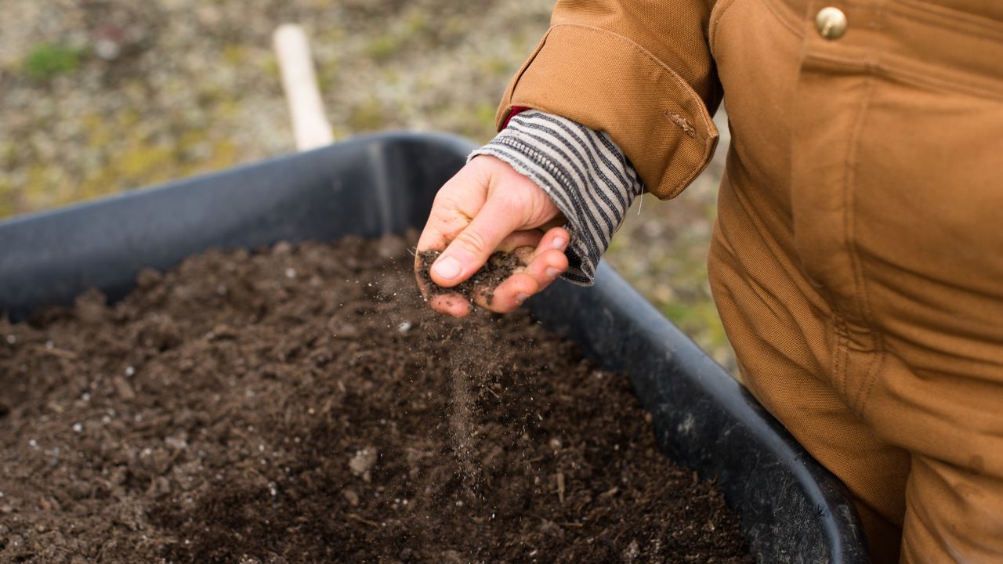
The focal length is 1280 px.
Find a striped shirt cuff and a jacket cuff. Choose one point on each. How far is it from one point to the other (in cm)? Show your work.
Striped shirt cuff: at (572, 181), depth ≈ 81.0 cm
Jacket cuff: at (620, 103), depth ≈ 81.2 cm
Difference across the image ≈ 5.9 cm
Depth difference = 81.2 − 81.0 = 0.2 cm
Distance = √(difference across the image² + depth difference²) = √(5.9² + 0.2²) = 5.9 cm
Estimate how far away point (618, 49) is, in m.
0.812
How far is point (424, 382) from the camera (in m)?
1.039
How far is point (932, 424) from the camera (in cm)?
73.0
